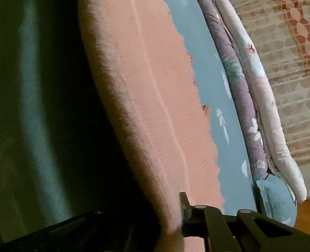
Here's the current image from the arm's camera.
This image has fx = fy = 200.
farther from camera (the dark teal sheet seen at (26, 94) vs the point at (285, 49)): the point at (285, 49)
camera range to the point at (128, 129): 0.087 metres
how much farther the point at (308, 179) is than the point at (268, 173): 0.998 metres
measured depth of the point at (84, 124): 0.137 metres
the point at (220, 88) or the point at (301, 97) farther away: the point at (301, 97)
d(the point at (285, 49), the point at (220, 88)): 2.128 metres
